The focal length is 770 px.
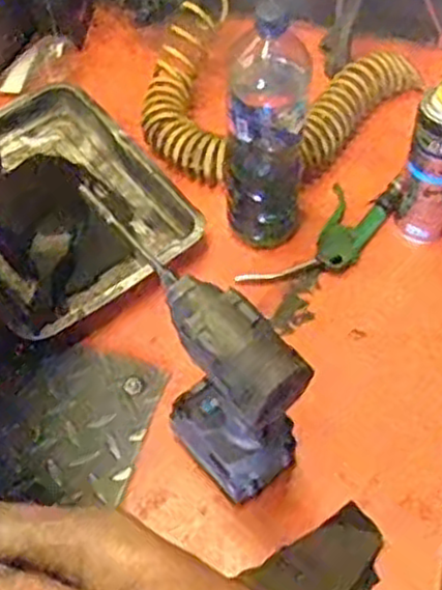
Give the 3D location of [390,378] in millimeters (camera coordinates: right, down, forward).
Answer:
(182, 88, 850)

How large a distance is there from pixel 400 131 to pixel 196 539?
1.847ft

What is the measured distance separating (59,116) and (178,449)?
473mm

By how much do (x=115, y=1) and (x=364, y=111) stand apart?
0.41m

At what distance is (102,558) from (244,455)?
452mm

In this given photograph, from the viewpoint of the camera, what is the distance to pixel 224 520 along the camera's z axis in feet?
2.51

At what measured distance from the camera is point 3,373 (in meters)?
0.82

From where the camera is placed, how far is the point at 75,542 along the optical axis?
0.27 meters

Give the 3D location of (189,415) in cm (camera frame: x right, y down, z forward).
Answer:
(-2.9, 11.0, 73.6)

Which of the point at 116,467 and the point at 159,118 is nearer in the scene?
the point at 116,467

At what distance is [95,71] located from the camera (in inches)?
41.50

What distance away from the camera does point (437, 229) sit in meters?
0.89

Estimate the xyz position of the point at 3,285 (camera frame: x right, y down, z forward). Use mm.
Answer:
(-246, -11, 876)

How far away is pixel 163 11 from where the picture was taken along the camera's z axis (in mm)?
1120

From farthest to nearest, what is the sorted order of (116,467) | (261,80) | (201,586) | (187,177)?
1. (187,177)
2. (116,467)
3. (261,80)
4. (201,586)

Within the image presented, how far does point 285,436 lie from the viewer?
0.73 metres

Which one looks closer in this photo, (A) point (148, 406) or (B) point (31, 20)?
(A) point (148, 406)

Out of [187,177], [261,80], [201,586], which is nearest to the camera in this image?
[201,586]

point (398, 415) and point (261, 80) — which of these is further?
point (398, 415)

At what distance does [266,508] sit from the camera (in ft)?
2.53

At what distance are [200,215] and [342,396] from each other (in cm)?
26.3

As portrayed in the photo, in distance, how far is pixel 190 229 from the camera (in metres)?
0.91

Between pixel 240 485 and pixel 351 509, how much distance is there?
113 mm
